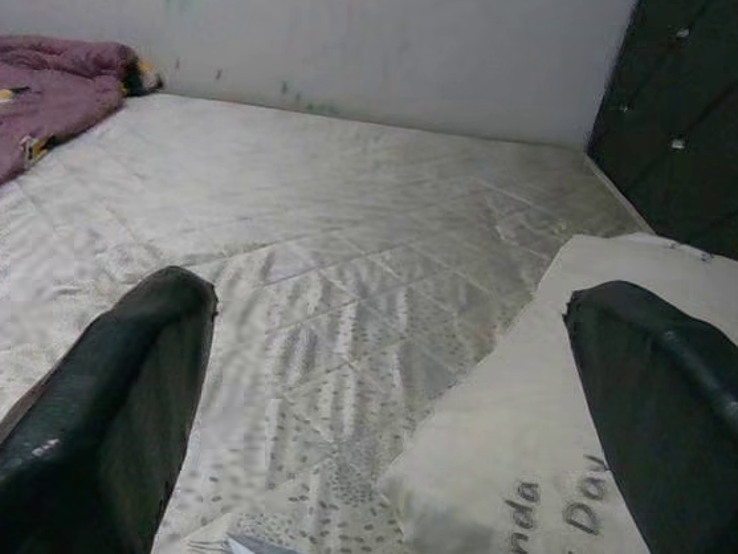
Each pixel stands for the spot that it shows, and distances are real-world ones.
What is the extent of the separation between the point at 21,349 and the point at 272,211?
17.99 inches

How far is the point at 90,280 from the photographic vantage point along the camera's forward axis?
2.349 ft

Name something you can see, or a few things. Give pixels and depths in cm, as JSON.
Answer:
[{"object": "pillow", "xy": [616, 398], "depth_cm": 8.9}]

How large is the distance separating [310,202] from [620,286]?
919 mm

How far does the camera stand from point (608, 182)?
1.248 meters

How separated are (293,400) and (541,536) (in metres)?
0.291

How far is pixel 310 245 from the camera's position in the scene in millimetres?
864

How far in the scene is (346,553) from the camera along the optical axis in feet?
1.478

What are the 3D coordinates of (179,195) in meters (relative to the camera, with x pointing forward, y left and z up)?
(0.953, 0.341, 0.146)

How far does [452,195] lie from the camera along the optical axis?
1.101m

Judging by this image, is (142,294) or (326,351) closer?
(142,294)

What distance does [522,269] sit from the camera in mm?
887

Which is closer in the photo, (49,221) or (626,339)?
(626,339)

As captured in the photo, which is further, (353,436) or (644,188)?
(644,188)

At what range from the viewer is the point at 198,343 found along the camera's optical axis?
0.294 feet

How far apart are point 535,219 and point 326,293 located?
0.498 metres

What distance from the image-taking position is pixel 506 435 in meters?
0.428

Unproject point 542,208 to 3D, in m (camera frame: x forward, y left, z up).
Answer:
(1.096, -0.347, 0.137)
